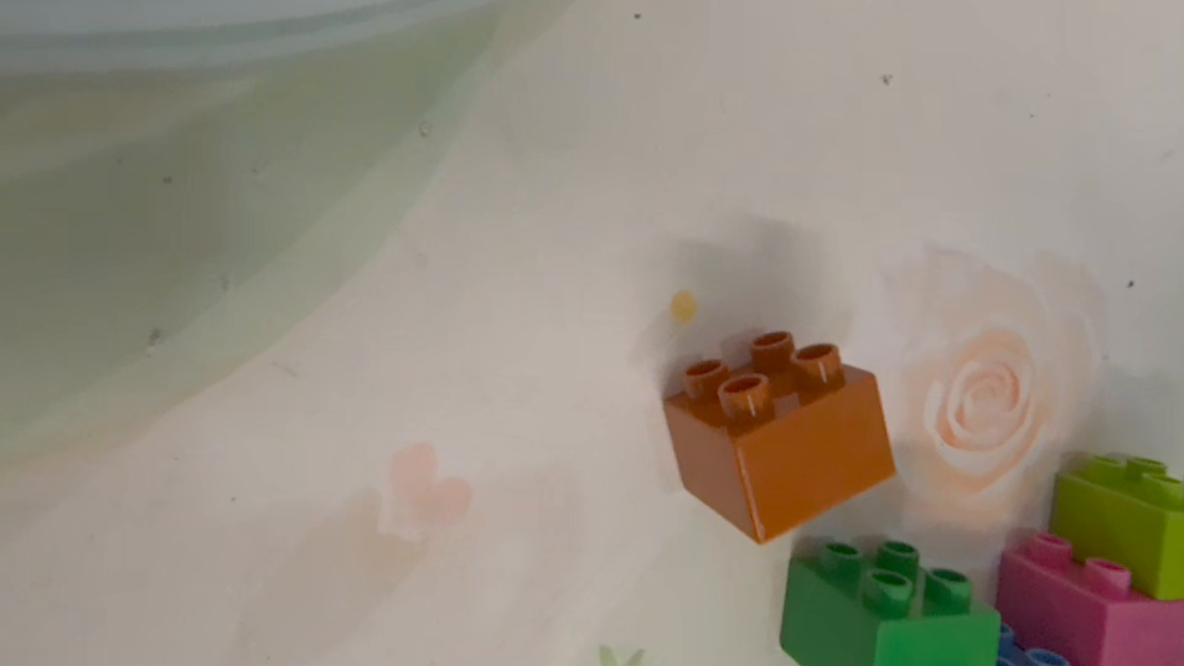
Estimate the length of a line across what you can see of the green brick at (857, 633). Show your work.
True size: about 4.7 cm
Edges: (780, 633), (998, 633)
Size in pixels = 998 - 780 = 218 px
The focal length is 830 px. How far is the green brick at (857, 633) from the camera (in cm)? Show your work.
Distance = focal length * true size / size in pixels = 830 * 4.7 / 218 = 17.9 cm
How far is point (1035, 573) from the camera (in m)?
0.209
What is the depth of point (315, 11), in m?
0.147
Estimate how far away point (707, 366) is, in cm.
17.6
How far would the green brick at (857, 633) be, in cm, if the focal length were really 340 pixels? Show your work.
Distance = focal length * true size / size in pixels = 340 * 4.7 / 218 = 7.3 cm
